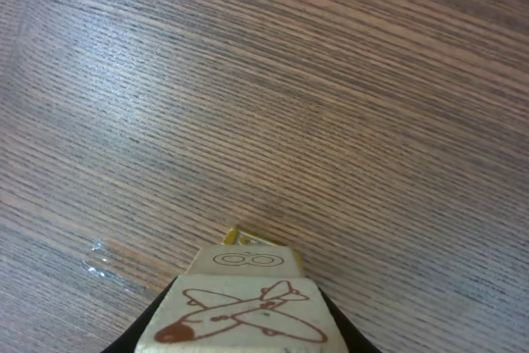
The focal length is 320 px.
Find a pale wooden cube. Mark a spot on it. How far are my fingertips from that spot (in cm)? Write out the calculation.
Where the fingertips would meet: at (243, 292), depth ≈ 9.5 cm
Pale wooden cube: at (221, 313), depth ≈ 6.0 cm
Ahead = object depth − fingertip depth = 6.0 − 9.5 = -3.5 cm
Right of the fingertips ≈ -0.4 cm
Down from the fingertips ≈ -0.9 cm
Straight-line distance = √(ahead² + right² + down²) = √((-3.5)² + (-0.4)² + (-0.9)²) = 3.6 cm
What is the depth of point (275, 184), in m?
0.133
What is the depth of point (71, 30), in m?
0.139
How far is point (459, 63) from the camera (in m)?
0.124
